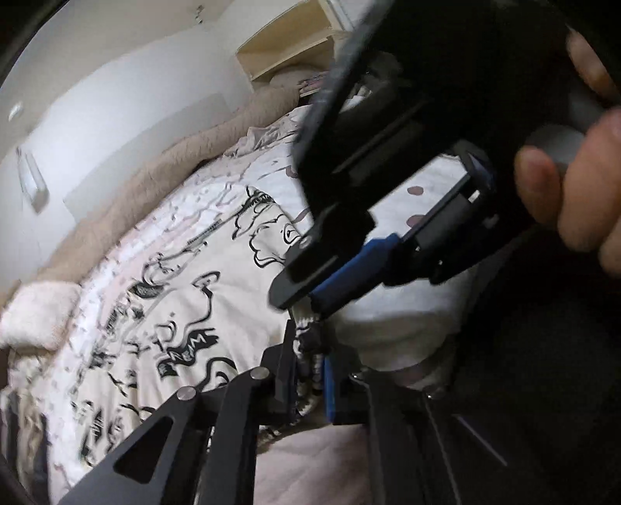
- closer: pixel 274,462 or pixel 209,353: Pixel 274,462
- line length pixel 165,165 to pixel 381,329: 112cm
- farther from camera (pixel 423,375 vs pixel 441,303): Pixel 441,303
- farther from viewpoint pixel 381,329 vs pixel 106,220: Pixel 106,220
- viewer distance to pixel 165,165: 87cm
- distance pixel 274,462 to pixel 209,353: 9cm
